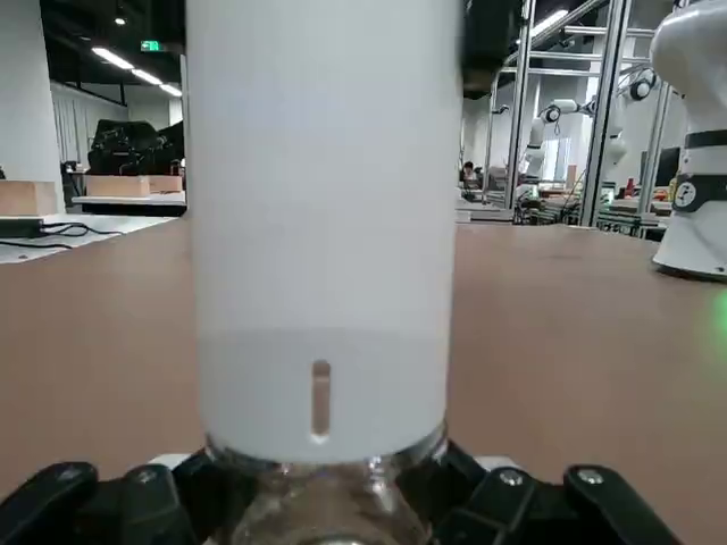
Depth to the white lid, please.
9.0cm.
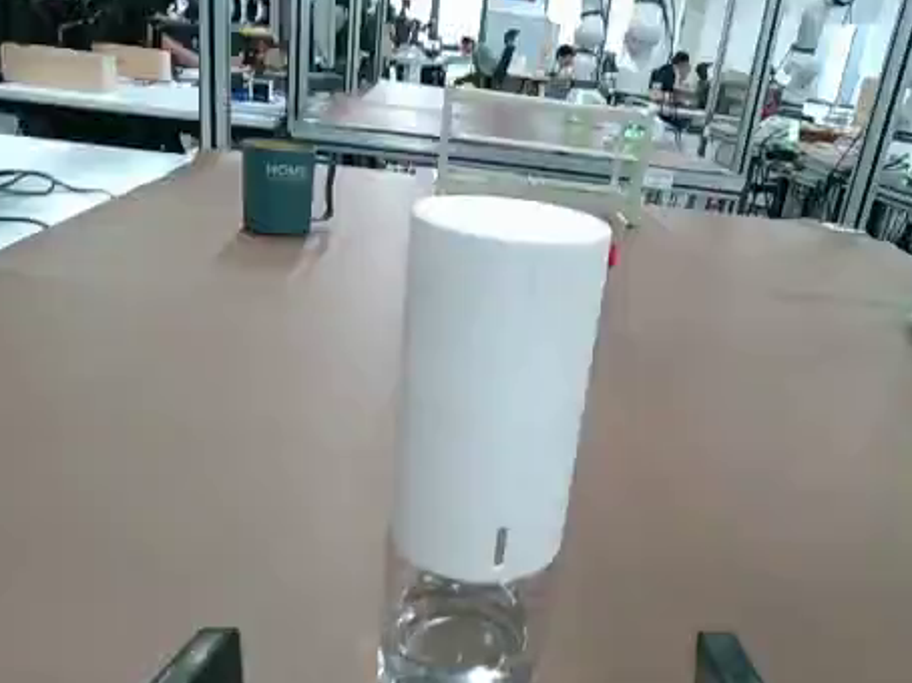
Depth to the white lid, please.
23.4cm.
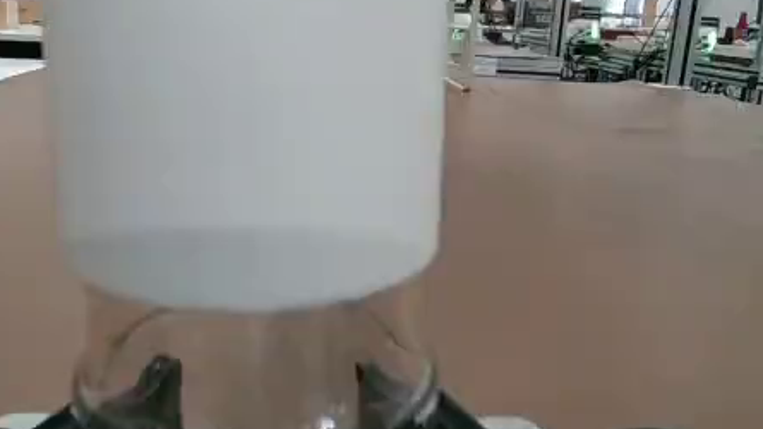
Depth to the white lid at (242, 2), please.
9.0cm.
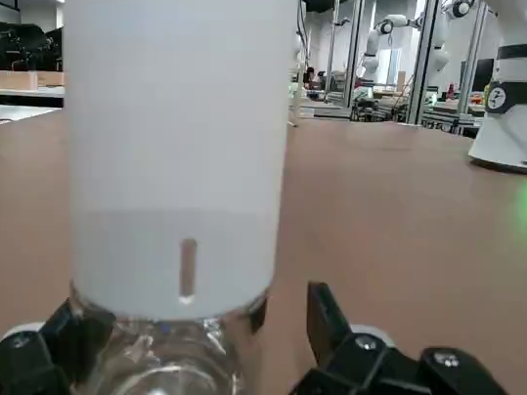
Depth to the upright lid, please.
9.0cm.
